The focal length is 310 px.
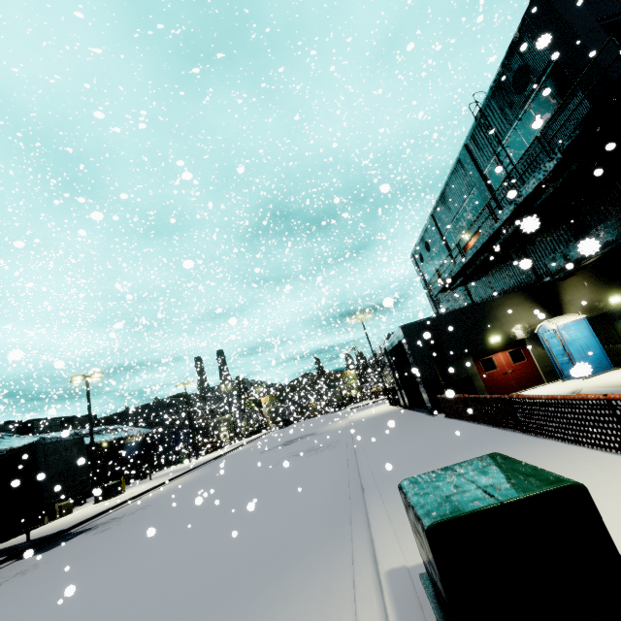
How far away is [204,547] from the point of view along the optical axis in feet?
25.4

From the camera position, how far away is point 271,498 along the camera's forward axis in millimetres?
10547

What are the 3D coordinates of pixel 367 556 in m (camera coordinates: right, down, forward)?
(0.88, 3.83, 4.84)

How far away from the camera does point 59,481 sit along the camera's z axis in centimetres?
1452

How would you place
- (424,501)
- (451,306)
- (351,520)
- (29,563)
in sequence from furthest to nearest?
(451,306) → (29,563) → (351,520) → (424,501)

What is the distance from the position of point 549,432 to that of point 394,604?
5.92 meters

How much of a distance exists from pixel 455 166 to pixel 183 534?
25.4 meters

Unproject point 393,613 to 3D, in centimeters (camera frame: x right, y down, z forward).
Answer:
(84, 309, 316)

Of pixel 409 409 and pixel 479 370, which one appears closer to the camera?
pixel 479 370

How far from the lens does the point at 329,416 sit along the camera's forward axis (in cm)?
5109

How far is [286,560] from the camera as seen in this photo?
573 cm

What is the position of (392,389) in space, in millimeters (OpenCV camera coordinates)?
(7641, 7370, 28938)

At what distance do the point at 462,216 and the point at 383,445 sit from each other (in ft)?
61.5

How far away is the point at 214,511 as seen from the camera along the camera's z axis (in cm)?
1105

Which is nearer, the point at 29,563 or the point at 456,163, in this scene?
the point at 29,563

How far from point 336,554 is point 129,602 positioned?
424 cm

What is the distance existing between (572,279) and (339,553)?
55.0ft

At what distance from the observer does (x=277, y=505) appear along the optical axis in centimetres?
951

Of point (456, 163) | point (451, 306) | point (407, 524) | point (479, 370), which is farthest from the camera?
point (451, 306)

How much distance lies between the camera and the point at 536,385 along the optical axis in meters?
16.1

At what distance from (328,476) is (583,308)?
14.6 metres

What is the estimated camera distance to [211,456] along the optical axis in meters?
37.8

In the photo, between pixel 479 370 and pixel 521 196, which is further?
pixel 479 370
